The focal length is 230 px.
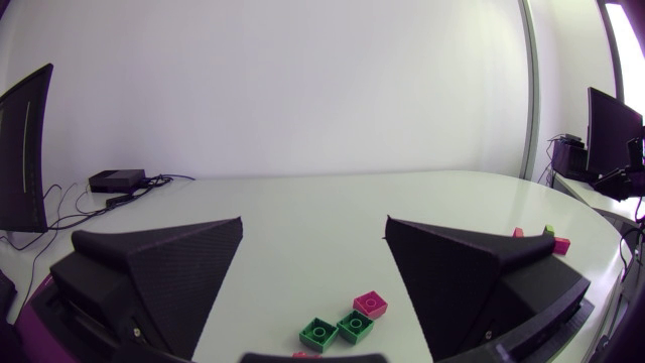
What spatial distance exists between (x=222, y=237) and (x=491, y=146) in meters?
1.290

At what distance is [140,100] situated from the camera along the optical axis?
66.0 centimetres

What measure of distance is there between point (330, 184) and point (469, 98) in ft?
2.500

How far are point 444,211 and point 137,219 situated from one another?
797 millimetres

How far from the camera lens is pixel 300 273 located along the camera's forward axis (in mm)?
332

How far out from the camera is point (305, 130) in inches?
30.83

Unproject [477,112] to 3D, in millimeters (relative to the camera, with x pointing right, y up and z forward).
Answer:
(787, 245, 862)

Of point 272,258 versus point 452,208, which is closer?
point 272,258

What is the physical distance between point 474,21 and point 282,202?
3.889 feet

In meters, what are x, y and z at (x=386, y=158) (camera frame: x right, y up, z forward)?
(0.288, 0.020, 0.851)

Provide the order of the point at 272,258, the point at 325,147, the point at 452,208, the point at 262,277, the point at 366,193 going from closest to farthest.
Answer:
the point at 262,277 < the point at 272,258 < the point at 452,208 < the point at 366,193 < the point at 325,147

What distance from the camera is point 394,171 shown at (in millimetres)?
874

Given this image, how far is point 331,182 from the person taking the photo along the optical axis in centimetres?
75.4

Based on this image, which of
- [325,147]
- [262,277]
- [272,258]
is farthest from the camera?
[325,147]

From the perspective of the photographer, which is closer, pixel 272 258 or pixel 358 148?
pixel 272 258

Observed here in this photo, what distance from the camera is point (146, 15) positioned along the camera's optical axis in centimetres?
56.3

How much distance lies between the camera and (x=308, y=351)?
192 millimetres

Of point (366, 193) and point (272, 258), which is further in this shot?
point (366, 193)

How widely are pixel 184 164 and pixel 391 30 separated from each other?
920 millimetres

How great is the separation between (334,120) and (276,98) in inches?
8.35

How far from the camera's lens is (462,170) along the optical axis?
0.869 metres

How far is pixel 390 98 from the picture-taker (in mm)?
792

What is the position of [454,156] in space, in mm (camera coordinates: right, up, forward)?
(648, 33, 900)
